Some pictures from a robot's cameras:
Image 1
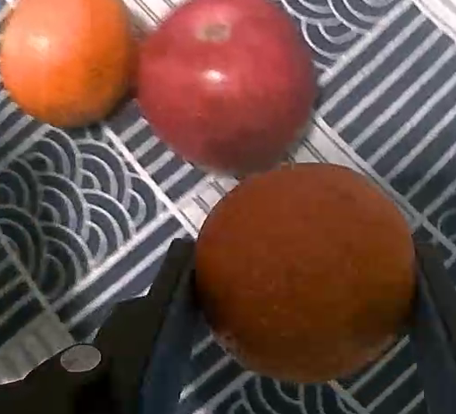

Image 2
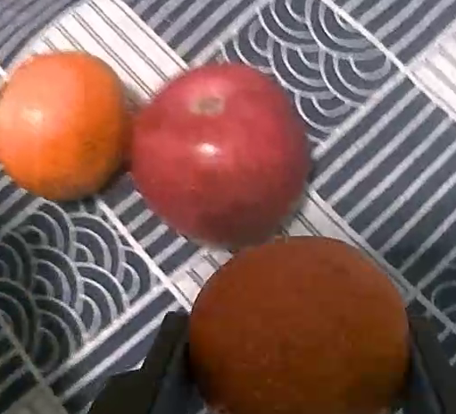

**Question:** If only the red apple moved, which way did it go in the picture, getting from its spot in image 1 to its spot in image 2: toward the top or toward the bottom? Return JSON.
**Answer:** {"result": "toward the bottom"}

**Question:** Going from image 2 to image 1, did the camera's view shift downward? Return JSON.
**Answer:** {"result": "yes"}

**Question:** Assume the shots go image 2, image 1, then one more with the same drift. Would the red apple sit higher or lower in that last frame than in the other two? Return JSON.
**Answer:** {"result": "higher"}

